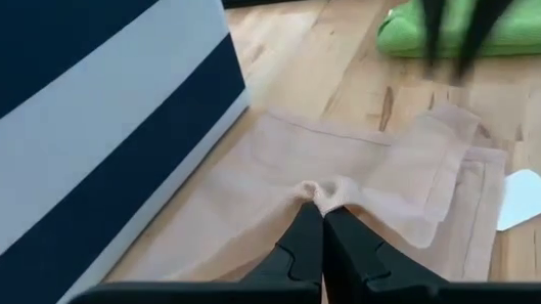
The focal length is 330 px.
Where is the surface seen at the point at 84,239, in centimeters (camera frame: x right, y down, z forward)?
(-13.5, 6.3, 24.5)

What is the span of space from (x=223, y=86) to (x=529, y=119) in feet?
0.873

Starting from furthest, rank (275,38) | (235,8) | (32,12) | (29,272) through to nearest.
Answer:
(235,8) > (275,38) > (29,272) > (32,12)

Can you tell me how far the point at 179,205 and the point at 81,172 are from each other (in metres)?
0.107

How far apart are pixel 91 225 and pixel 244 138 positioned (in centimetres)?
16.7

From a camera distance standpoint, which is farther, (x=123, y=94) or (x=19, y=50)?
(x=123, y=94)

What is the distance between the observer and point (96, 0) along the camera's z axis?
0.198 metres

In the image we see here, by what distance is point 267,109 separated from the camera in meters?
0.383

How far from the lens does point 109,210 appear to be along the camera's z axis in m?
0.255

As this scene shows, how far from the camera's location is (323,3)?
1.766 ft

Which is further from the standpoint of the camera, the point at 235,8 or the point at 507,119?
the point at 235,8

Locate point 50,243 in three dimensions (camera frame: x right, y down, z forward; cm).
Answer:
(-14.5, 6.0, 22.2)

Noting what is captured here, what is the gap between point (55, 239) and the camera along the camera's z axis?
0.739 feet

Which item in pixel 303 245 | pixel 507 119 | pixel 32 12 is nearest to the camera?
pixel 303 245

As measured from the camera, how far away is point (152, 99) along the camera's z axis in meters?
0.254

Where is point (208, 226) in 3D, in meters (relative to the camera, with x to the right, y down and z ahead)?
(-0.053, 0.064, 0.287)

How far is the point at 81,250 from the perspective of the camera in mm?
245

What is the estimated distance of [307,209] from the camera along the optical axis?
0.098 m

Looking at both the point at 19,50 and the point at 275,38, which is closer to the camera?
the point at 19,50

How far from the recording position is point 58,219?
0.223m

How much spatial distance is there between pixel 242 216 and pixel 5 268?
158mm

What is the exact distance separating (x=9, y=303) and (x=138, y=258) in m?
0.089
